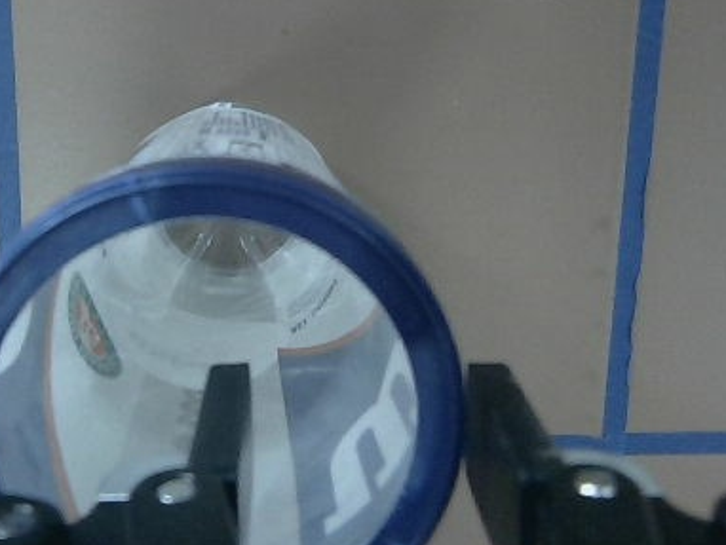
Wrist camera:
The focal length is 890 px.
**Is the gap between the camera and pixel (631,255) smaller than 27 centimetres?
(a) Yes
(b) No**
b

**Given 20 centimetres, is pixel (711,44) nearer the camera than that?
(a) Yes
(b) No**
b

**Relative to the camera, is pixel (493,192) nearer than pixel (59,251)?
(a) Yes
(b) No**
b

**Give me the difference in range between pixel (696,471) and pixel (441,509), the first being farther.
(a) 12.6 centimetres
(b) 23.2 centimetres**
b

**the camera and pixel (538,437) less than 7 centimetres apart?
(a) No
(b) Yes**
a

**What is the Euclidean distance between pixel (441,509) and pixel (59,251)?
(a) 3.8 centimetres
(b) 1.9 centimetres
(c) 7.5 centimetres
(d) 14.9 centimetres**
c

